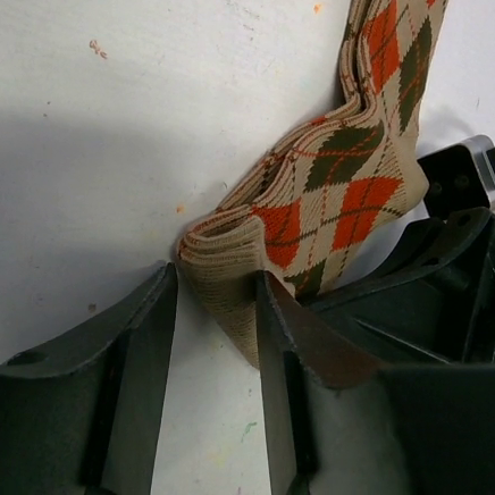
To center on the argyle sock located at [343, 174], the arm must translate right.
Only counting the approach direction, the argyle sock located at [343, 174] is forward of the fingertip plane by 6cm.
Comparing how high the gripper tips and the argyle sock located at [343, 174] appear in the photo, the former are lower.
